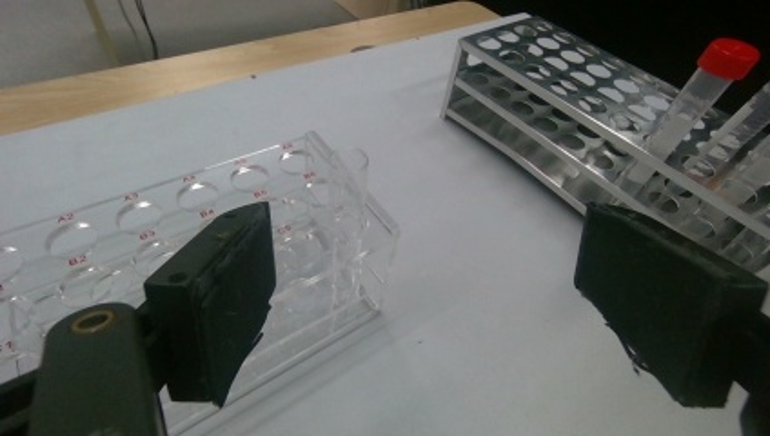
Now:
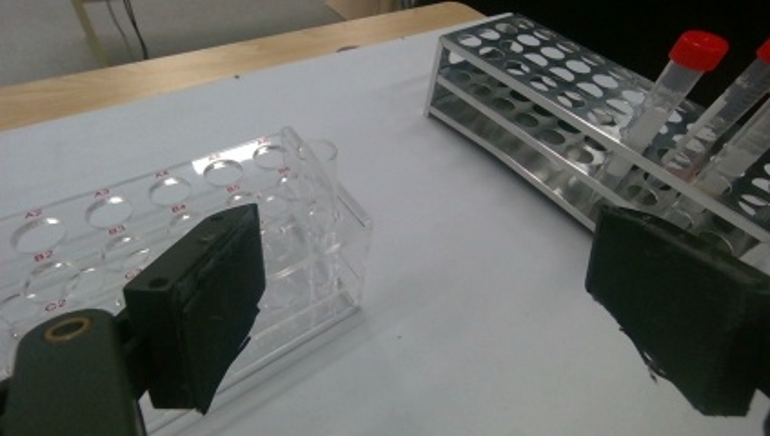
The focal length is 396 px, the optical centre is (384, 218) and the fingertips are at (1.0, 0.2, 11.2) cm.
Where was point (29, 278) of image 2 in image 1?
[63, 282]
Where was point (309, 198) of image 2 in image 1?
[335, 205]
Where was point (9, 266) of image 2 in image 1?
[42, 269]
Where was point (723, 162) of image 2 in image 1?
[748, 170]
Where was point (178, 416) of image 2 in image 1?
[205, 418]
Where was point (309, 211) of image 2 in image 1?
[335, 218]
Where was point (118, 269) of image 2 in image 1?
[145, 271]
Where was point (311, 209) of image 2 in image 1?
[337, 216]
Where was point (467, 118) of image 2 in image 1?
[483, 121]
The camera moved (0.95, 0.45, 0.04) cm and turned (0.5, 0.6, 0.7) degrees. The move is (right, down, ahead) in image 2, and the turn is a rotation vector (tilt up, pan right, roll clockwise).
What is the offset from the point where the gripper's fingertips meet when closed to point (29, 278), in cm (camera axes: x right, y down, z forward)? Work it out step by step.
Same point in image 1: (63, 282)
Lens distortion: small
Without the rotation = (63, 282) rotated by (-0.5, -0.6, -0.7) degrees = (56, 290)
Disparity in x = 56 - 29 = 27 px
Pixels from centre = 56 - 384 = -328 px
Depth = (focal length × move right - pixels from centre × move ahead) / disparity = (396 × 0.95 - (-328) × 0.04) / 27 = (376.2 - (-13.12)) / 27 = 389.32 / 27 = 14.4 cm
Right of the camera ≈ -13.1 cm
Down from the camera ≈ 2.2 cm
Offset = (right, down, depth) - fingertips = (-13.1, 2.2, 14.4) - (1.0, 0.2, 11.2) = (-14.1, 2.0, 3.2) cm
If I closed now, would that point be between the fingertips? no
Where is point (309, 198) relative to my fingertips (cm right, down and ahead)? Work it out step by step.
Same point in image 1: (335, 205)
Lens distortion: small
Without the rotation = (335, 205) rotated by (-0.5, -0.6, -0.7) degrees = (331, 209)
Disparity in x = 331 - 309 = 22 px
Pixels from centre = 331 - 384 = -53 px
Depth = (focal length × move right - pixels from centre × move ahead) / disparity = (396 × 0.95 - (-53) × 0.04) / 22 = (376.2 - (-2.12)) / 22 = 378.32 / 22 = 17.2 cm
Right of the camera = (x - centre x) × depth / focal length = (309 - 384) × 17.2 / 396 = -3.3 cm
Down from the camera = (y - centre y) × depth / focal length = (198 - 218) × 17.2 / 396 = -0.9 cm
Offset = (right, down, depth) - fingertips = (-3.3, -0.9, 17.2) - (1.0, 0.2, 11.2) = (-4.3, -1.1, 6.0) cm
If I closed now, would that point be between the fingertips? no
